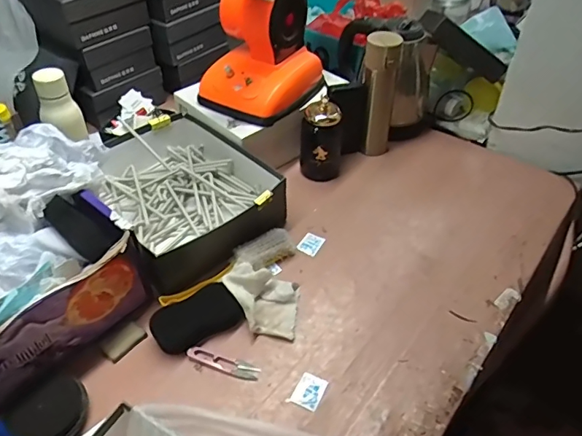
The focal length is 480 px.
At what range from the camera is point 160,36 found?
1.03 metres

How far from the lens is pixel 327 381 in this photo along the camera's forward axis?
2.099ft

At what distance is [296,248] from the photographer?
794 millimetres

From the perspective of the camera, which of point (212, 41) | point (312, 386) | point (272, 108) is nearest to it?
point (312, 386)

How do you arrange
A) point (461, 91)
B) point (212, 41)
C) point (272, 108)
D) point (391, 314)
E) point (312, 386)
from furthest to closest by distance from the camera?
1. point (212, 41)
2. point (461, 91)
3. point (272, 108)
4. point (391, 314)
5. point (312, 386)

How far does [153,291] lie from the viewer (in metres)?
0.73

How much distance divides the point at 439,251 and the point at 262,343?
13.01 inches

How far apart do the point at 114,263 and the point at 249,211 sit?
213 mm

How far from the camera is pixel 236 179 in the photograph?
2.919ft

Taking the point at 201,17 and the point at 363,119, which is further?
the point at 201,17

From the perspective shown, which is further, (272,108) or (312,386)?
(272,108)

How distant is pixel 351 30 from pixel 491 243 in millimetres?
523

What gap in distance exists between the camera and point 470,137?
101.1cm

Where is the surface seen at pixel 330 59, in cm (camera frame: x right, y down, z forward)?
(8.8, -35.8, 108.3)

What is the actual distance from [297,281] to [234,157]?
26.7 centimetres

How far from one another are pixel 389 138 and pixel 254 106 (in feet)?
1.01

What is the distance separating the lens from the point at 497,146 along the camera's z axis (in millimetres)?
987

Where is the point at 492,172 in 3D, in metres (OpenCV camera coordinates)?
(0.391, -0.088, 0.932)

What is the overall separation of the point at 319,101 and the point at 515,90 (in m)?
0.37

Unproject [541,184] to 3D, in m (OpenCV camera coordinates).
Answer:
(0.467, -0.063, 0.894)

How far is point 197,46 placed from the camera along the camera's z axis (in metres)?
1.11

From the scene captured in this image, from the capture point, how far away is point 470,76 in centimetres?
100.2

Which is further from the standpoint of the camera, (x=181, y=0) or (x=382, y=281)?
(x=181, y=0)
